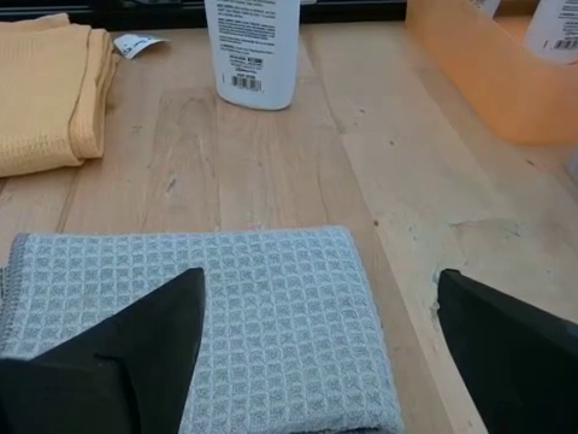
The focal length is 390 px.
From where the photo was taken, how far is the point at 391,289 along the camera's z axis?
211 mm

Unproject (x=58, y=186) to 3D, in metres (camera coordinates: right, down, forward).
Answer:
(-0.153, -0.020, 0.257)

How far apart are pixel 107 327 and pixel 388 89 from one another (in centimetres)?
33.6

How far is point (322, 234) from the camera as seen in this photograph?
0.205m

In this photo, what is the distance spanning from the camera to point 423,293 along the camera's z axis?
0.210 meters

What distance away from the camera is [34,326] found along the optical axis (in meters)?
0.165

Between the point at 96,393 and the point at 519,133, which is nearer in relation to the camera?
the point at 96,393

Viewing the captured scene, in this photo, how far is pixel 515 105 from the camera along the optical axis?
0.937ft

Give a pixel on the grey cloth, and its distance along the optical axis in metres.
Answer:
(273, 320), 0.173 metres

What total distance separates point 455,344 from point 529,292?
0.148 meters

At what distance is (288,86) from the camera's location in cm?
30.9

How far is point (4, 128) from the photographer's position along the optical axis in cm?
25.6

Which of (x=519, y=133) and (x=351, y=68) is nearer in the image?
(x=519, y=133)

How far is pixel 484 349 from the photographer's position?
84mm

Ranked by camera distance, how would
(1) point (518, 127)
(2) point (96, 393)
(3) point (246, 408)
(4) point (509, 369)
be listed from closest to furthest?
(2) point (96, 393), (4) point (509, 369), (3) point (246, 408), (1) point (518, 127)

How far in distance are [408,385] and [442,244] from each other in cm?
9.1

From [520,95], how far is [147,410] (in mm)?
310

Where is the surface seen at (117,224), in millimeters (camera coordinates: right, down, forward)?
(-104, 5, 236)
